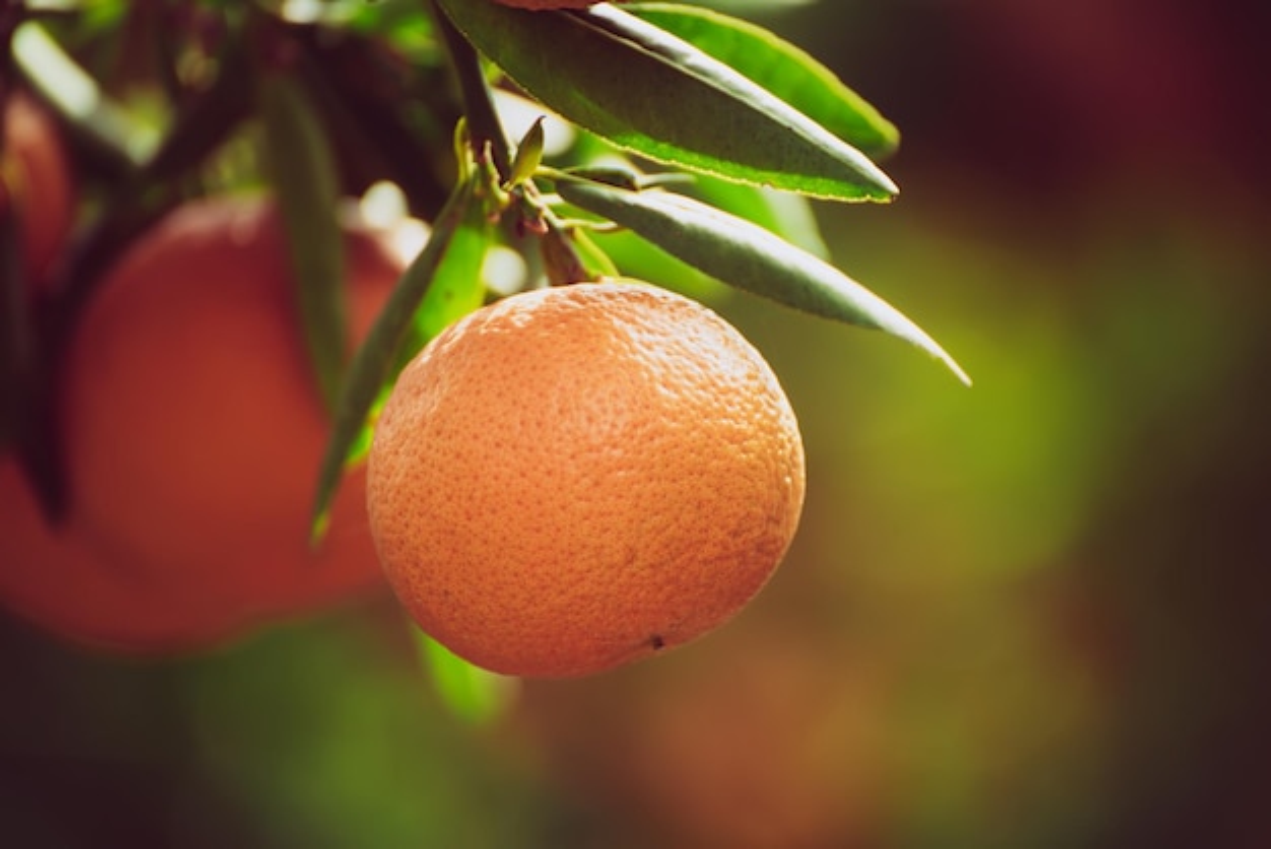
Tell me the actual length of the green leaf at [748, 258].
around 60 mm
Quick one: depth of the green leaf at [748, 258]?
around 303 mm
